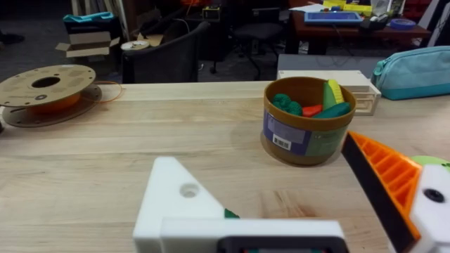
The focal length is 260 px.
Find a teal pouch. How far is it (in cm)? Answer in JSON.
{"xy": [411, 74], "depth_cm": 55.6}
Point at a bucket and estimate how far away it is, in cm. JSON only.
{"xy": [302, 139], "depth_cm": 37.0}
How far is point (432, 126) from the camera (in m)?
0.494
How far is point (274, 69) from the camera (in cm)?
267.9
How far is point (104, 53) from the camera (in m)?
2.686
